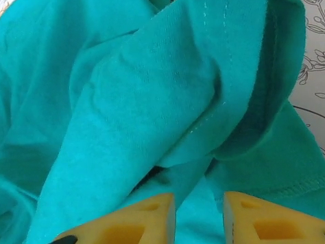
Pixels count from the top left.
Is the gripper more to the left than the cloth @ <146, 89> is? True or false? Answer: false
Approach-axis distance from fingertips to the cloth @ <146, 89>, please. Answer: 0.7in
